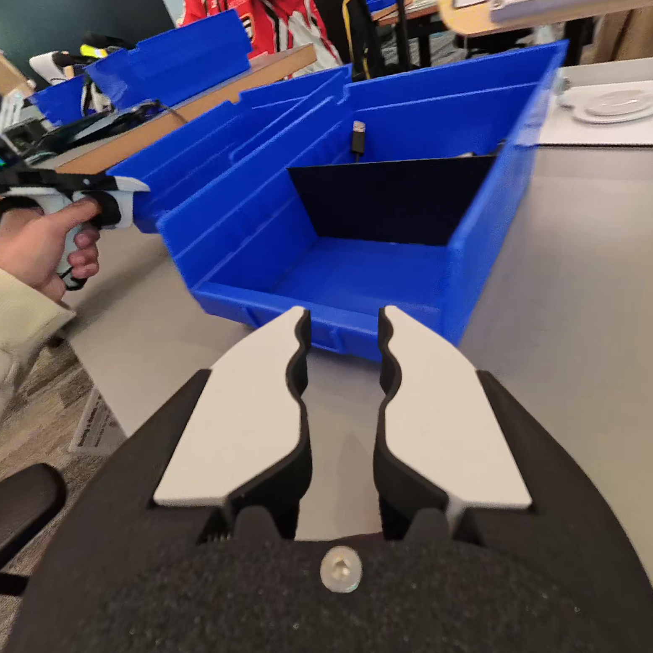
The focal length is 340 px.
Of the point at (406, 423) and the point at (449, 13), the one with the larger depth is the point at (449, 13).
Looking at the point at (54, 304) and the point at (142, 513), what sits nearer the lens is the point at (142, 513).
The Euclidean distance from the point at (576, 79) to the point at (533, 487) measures 0.65 meters.
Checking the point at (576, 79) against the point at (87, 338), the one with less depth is the point at (87, 338).
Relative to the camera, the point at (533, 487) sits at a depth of 0.06 meters.
